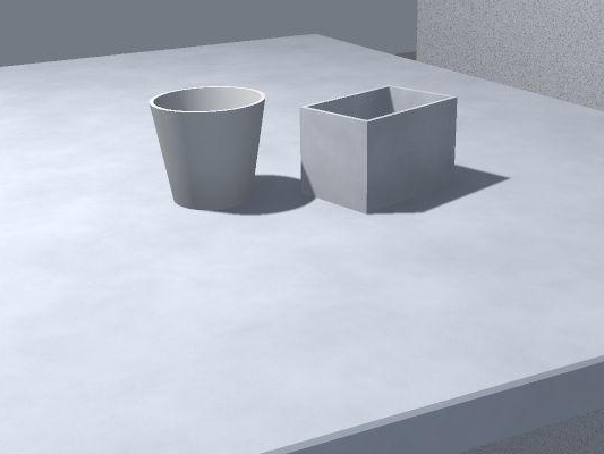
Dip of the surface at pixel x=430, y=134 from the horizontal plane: 90 degrees
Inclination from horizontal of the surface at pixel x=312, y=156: 90 degrees
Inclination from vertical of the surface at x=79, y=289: 90 degrees
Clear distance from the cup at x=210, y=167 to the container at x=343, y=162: 2.6 centimetres
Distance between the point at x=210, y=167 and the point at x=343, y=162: 9.4 centimetres
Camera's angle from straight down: 69 degrees
